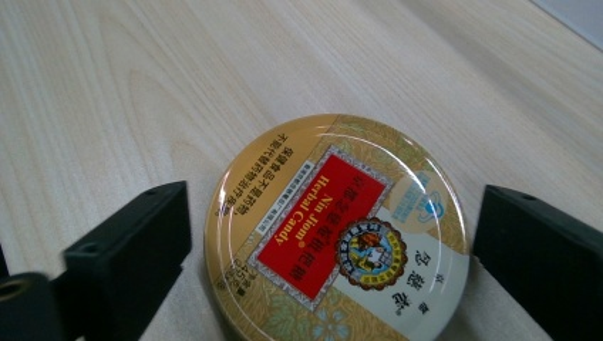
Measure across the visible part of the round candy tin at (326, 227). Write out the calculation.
Actual size ≈ 6.9 cm
Edges: (206, 227), (462, 227)
Size in pixels = 462 - 206 = 256 px
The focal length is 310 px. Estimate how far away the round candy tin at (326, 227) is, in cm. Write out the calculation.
Distance from the camera = focal length * actual size / size in pixels = 310 * 6.9 / 256 = 8.4 cm
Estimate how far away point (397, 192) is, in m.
0.085
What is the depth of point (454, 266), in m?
0.078
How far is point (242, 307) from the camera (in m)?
0.077
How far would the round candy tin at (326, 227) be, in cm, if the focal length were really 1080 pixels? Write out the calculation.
Distance from the camera = focal length * actual size / size in pixels = 1080 * 6.9 / 256 = 29.1 cm
